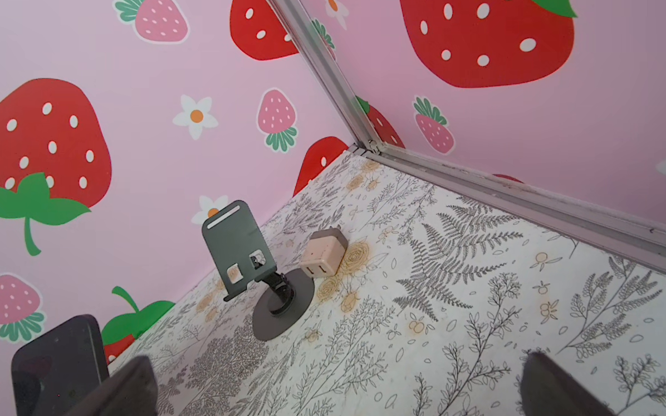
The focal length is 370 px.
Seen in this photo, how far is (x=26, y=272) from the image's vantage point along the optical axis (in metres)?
0.541

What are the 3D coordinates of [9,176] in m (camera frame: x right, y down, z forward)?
(-0.429, -0.042, 0.501)

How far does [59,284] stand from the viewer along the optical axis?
560 mm

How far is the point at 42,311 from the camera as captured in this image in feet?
1.843

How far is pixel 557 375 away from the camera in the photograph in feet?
0.282

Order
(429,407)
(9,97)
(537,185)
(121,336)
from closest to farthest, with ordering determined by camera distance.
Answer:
(429,407) → (537,185) → (9,97) → (121,336)

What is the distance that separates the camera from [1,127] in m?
0.482

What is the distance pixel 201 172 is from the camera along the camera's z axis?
591 millimetres

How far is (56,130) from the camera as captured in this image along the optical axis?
505mm

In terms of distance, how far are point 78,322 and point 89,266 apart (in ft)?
1.195

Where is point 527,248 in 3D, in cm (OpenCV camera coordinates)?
(15.3, 2.9, 29.8)

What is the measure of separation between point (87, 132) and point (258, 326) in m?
0.352

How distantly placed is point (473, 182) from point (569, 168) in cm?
13.7

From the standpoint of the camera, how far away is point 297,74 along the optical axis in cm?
60.6

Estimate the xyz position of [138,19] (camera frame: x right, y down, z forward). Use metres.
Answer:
(-0.271, -0.248, 0.502)

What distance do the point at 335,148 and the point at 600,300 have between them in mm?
480

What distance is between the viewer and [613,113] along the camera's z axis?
0.253 metres

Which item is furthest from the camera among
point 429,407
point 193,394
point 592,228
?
point 193,394

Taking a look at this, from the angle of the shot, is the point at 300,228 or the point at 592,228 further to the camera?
the point at 300,228

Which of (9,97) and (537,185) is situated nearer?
(537,185)

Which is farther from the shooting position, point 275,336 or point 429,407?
point 275,336

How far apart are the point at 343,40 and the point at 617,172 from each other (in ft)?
1.203

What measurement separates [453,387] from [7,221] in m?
0.584
